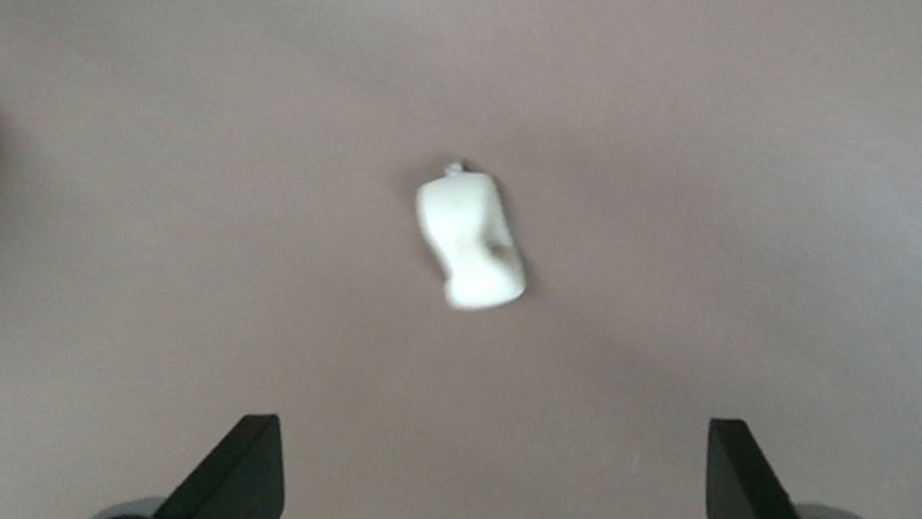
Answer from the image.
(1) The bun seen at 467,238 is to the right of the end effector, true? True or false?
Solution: False
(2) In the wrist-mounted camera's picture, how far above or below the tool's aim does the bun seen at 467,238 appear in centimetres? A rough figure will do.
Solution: up by 2
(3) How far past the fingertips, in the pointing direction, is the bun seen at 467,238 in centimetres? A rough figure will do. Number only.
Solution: 17
